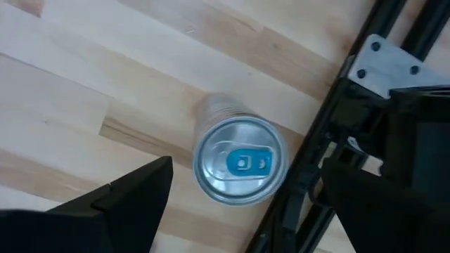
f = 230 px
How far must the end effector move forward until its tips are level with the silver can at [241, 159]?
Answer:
11 millimetres.
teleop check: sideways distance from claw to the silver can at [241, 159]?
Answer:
4 millimetres to the left.
